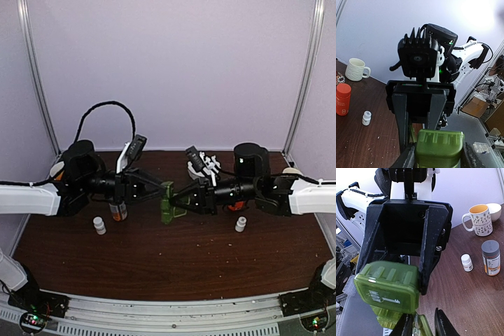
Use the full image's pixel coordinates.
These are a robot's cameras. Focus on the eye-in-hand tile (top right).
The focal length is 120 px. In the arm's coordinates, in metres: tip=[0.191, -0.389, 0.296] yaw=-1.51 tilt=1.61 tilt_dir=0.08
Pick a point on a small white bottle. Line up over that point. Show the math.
Small white bottle: pixel (366, 118)
Going straight down, the gripper lands at: (438, 148)
Offset right in the image ≈ -0.146 m
Offset up in the image ≈ 0.209 m
Image right, in the arm's axes = (cos(yaw), sin(yaw)) = (cos(-1.51), sin(-1.51)) = (0.061, -0.998)
Image up, in the arm's axes = (-sin(yaw), cos(yaw)) = (0.998, 0.061)
Move = offset right × image right + offset up × image up = -0.146 × (0.061, -0.998) + 0.209 × (0.998, 0.061) = (0.200, 0.158) m
Target = tip + move = (0.191, -0.389) + (0.200, 0.158) = (0.391, -0.231) m
Length of the move = √(0.200² + 0.158²) = 0.255 m
Already lined up (within 0.02 m)? 0.255 ≥ 0.02, so no
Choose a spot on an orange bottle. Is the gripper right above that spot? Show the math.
Orange bottle: pixel (343, 99)
Going straight down, the gripper lands at: (438, 148)
Offset right in the image ≈ -0.234 m
Offset up in the image ≈ 0.184 m
Image right, in the arm's axes = (cos(yaw), sin(yaw)) = (cos(-1.51), sin(-1.51)) = (0.061, -0.998)
Image up, in the arm's axes = (-sin(yaw), cos(yaw)) = (0.998, 0.061)
Move = offset right × image right + offset up × image up = -0.234 × (0.061, -0.998) + 0.184 × (0.998, 0.061) = (0.169, 0.245) m
Target = tip + move = (0.191, -0.389) + (0.169, 0.245) = (0.360, -0.144) m
Length of the move = √(0.169² + 0.245²) = 0.298 m
Lined up (within 0.02 m)? 0.298 ≥ 0.02, so no
